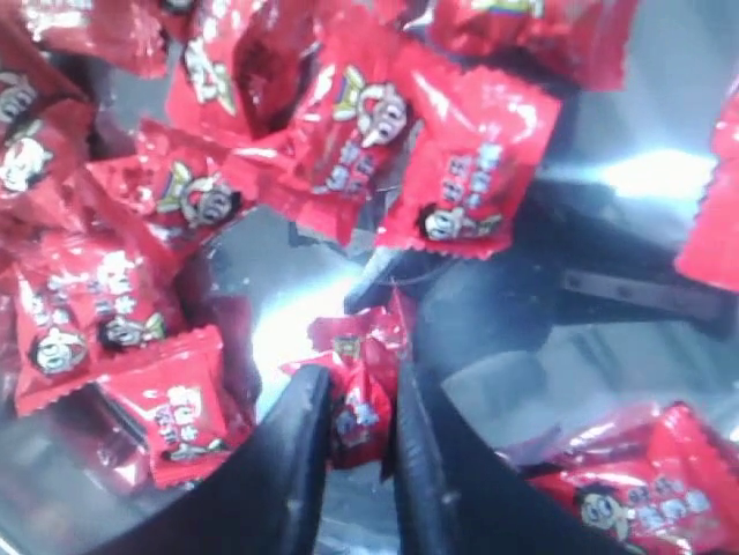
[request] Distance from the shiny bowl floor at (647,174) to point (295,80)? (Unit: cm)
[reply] 6.9 cm
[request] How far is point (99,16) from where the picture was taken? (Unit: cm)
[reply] 11.1 cm
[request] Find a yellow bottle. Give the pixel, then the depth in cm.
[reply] not in the image
